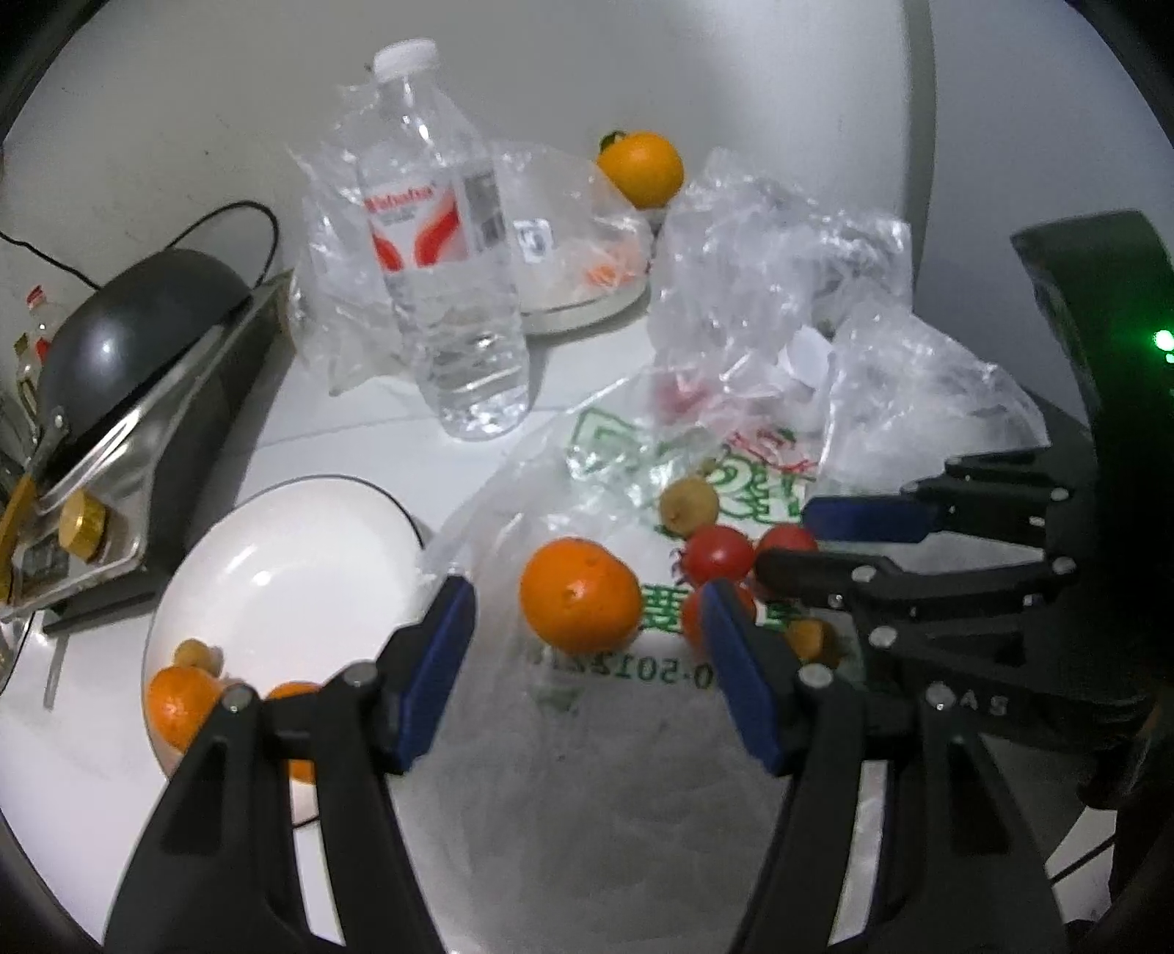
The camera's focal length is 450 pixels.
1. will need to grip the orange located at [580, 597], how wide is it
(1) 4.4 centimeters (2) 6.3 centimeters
1
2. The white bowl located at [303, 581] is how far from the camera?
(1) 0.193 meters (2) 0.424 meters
1
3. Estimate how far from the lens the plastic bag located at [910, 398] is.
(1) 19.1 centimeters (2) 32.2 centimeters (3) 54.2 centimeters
1
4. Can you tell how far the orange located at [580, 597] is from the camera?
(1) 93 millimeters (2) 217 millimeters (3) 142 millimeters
3
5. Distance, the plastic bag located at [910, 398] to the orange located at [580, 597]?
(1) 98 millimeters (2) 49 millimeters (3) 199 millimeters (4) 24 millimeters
3
